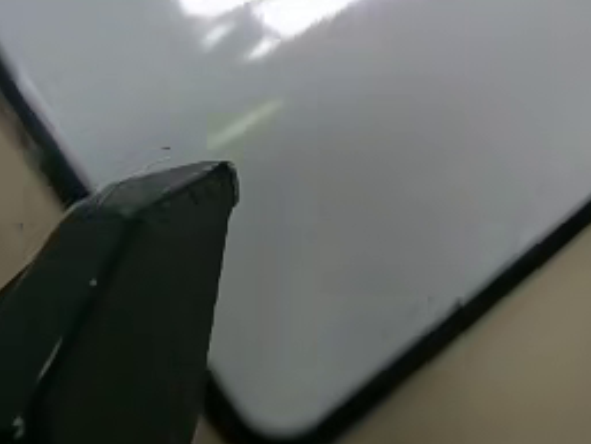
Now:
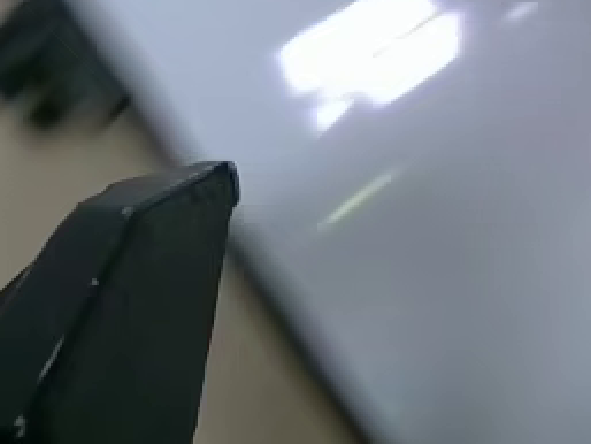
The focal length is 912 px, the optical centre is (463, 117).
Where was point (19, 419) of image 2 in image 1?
on the gripper
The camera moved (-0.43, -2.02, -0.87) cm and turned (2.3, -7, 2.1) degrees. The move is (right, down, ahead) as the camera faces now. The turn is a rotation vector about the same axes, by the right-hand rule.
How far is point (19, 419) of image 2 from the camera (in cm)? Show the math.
In image 1: it moves with the camera, so can't triangulate
Depth ≈ 5.8 cm
